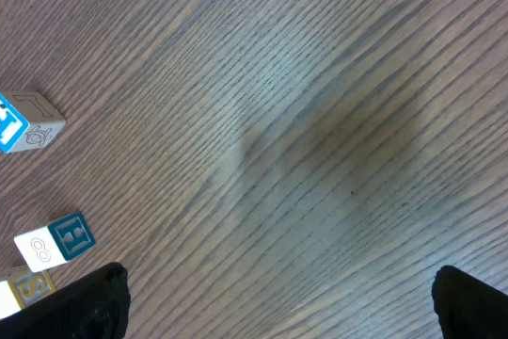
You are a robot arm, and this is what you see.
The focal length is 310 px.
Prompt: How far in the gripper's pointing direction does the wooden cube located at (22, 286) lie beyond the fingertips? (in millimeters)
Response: 106 millimeters.

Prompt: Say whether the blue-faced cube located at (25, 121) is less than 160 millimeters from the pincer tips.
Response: No.

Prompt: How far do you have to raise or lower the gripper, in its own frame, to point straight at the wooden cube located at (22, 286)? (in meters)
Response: Down: 0.114 meters.

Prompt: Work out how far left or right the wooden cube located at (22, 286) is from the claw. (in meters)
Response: Left: 0.212 meters.

